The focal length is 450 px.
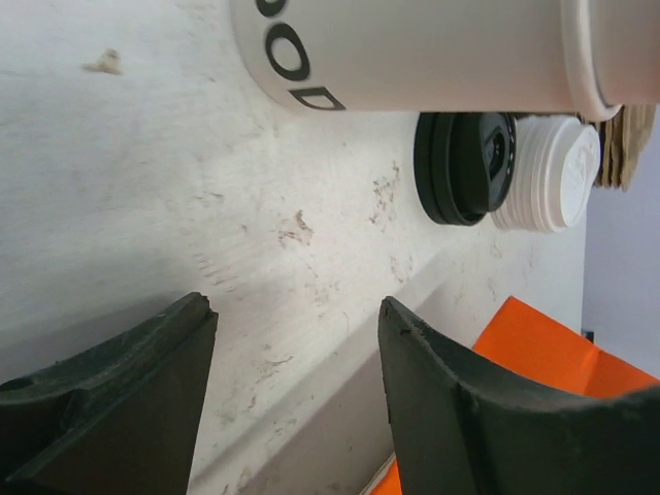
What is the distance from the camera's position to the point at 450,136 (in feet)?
0.819

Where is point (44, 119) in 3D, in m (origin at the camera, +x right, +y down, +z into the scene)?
(-0.074, -0.033, 0.112)

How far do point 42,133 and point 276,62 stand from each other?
0.245 ft

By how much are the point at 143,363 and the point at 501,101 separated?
0.361 feet

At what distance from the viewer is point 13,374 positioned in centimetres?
11.2

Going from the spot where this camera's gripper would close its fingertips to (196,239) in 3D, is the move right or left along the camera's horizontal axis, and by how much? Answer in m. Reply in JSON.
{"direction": "left", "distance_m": 0.034}

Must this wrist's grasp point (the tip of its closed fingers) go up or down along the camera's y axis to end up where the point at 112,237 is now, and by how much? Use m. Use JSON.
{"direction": "up", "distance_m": 0.022}

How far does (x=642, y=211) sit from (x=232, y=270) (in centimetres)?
70.1

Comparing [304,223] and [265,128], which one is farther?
[304,223]

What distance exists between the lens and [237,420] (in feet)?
0.572

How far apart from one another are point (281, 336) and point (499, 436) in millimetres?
144

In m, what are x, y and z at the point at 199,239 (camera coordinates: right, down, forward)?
(-0.045, -0.003, 0.153)

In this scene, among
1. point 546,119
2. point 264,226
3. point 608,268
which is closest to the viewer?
point 264,226

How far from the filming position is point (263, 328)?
18.0cm

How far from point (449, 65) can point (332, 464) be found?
7.73 inches

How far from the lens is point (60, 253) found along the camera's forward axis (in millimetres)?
118

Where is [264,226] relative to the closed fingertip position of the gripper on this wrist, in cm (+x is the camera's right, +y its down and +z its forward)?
(-1.3, -2.7, 2.7)

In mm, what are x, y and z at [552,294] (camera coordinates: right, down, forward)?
(263, 56, 538)

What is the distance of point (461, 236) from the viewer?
0.322m

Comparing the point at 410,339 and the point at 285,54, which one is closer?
the point at 410,339

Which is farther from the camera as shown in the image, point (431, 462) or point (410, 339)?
point (410, 339)

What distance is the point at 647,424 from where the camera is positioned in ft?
0.113

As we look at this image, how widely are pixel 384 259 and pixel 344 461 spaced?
11.0 cm

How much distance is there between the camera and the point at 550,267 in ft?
1.708

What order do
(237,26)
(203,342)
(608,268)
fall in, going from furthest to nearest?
(608,268)
(237,26)
(203,342)

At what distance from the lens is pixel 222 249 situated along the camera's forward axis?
6.34 inches

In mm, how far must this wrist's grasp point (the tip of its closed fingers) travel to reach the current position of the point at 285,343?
49
